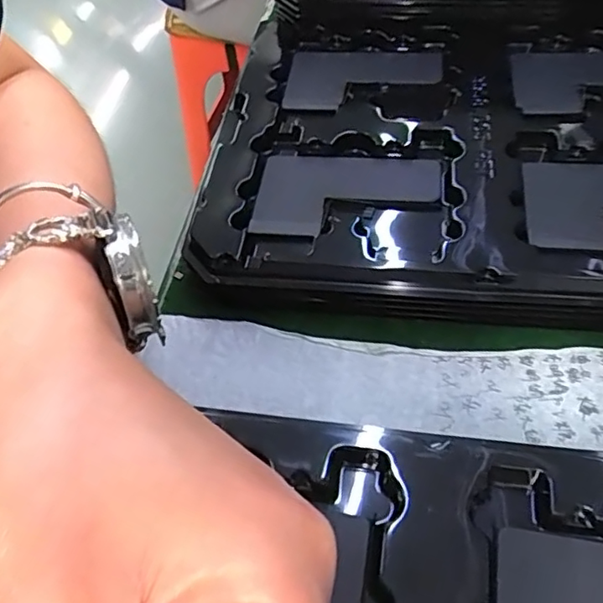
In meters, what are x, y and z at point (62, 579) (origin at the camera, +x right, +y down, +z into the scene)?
(-0.044, 0.051, 0.108)

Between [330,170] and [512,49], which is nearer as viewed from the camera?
[330,170]

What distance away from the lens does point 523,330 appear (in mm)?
270

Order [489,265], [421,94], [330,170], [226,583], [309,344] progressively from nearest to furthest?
[226,583], [489,265], [309,344], [330,170], [421,94]

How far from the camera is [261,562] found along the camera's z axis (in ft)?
0.376

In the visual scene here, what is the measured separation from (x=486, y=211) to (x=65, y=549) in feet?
0.753

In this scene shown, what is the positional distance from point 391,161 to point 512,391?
137 mm

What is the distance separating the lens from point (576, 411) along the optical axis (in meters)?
0.249

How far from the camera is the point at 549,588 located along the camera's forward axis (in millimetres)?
184

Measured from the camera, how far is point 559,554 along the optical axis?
0.188 meters

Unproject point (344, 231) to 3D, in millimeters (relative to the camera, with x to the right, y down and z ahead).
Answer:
(21, -34, 278)

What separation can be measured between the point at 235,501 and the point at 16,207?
15.7 centimetres

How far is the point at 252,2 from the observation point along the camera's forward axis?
86.8cm

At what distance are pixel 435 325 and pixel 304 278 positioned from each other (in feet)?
0.222

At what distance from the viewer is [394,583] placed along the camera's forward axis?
184 millimetres

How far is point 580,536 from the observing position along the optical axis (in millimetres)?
191

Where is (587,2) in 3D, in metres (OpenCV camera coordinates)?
(0.187, -0.196, 0.369)

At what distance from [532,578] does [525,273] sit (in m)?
0.129

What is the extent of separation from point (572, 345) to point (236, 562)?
209 millimetres

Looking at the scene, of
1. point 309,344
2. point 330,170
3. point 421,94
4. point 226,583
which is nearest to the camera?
point 226,583

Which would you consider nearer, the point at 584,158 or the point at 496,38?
the point at 584,158

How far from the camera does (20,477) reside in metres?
0.119

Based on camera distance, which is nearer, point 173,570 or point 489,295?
point 173,570
